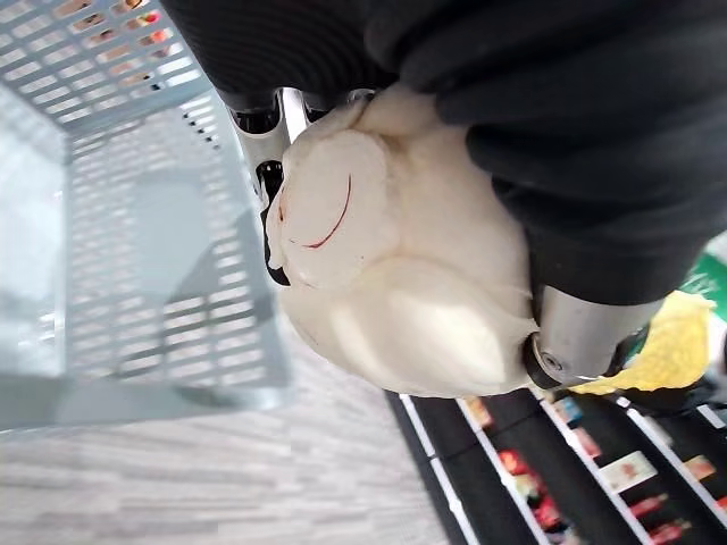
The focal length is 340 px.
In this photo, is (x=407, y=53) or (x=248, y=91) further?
(x=248, y=91)

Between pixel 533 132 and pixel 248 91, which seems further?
pixel 248 91

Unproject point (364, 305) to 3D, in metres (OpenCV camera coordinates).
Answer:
(-0.002, 0.006, 0.088)

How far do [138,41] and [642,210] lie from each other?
1.122ft

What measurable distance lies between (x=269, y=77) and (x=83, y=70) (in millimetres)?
291

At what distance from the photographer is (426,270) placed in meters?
0.080

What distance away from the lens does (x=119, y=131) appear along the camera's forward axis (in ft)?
1.004

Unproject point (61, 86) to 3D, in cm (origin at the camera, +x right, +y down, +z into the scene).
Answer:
(-24.5, -15.5, 26.8)

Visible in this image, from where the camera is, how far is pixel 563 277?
2.71 inches

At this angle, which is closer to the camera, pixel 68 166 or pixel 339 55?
pixel 339 55

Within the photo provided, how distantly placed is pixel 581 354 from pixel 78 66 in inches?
14.75

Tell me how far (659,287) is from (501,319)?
3.1 cm

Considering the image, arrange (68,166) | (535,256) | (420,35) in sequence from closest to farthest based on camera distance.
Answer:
(420,35) < (535,256) < (68,166)

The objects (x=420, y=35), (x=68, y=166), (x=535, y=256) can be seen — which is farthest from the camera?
(x=68, y=166)

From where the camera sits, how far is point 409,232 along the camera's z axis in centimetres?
8.0

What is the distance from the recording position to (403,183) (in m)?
0.076

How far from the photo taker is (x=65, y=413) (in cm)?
14.9

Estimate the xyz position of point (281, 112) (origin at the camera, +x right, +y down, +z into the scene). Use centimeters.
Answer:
(-3.0, -5.6, 11.3)

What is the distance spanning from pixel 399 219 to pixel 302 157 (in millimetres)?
33

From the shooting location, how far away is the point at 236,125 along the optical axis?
0.114 metres

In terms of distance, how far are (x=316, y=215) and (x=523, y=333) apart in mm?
61

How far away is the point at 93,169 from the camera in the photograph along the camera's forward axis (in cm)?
29.6

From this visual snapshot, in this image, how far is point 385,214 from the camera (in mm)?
78
